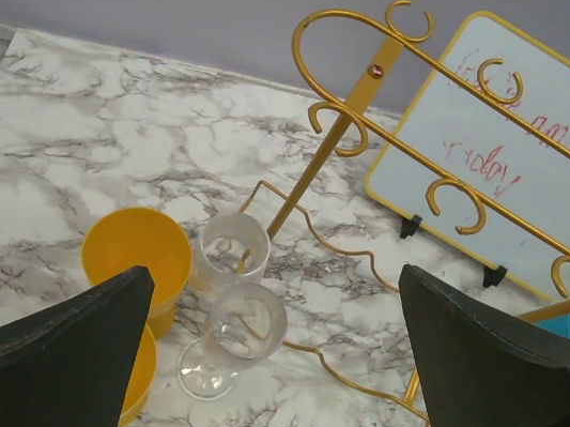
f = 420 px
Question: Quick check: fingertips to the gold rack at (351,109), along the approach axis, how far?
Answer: About 11.3 centimetres.

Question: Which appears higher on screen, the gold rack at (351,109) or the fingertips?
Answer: The gold rack at (351,109).

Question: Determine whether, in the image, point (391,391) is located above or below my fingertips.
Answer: Below.

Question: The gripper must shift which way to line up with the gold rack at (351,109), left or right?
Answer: Right.

